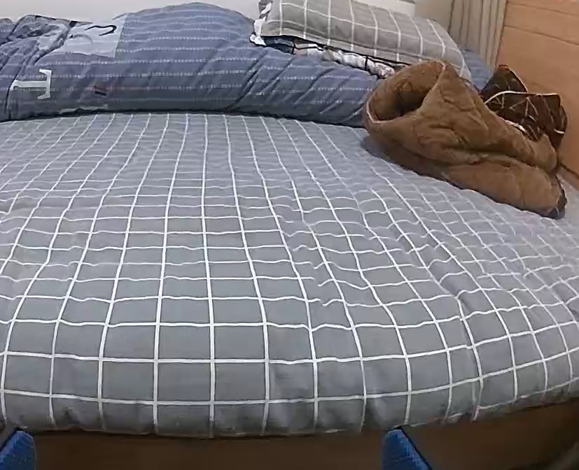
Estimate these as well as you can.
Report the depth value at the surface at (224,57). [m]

1.084

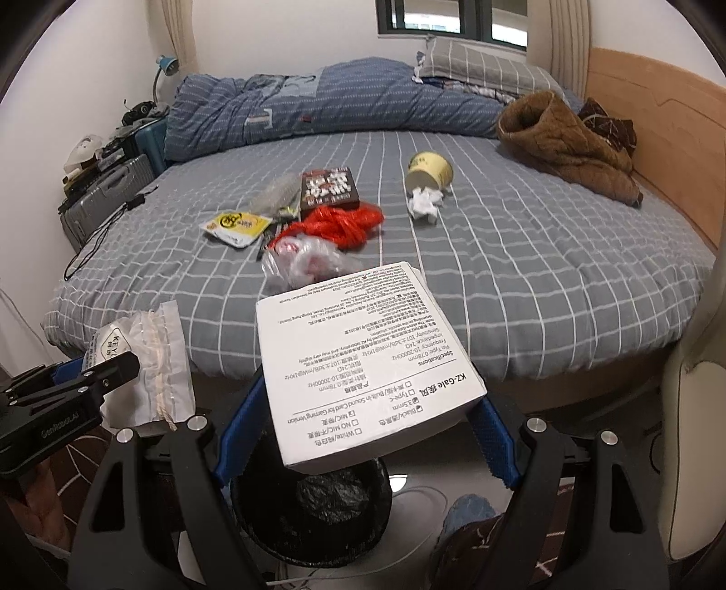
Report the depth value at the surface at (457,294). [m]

0.308

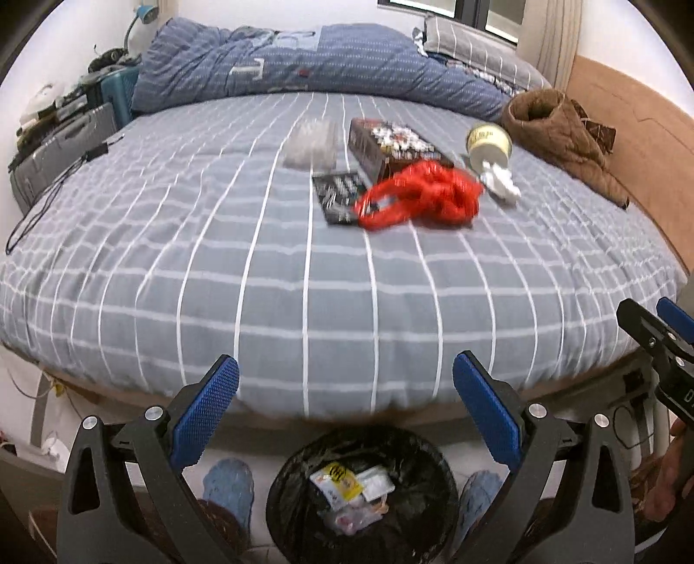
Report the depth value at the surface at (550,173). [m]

0.475

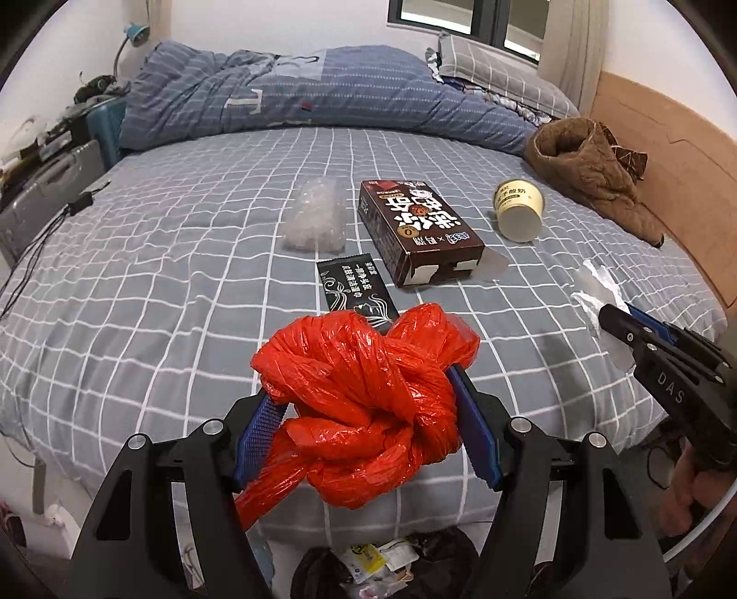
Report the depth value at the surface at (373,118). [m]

0.750

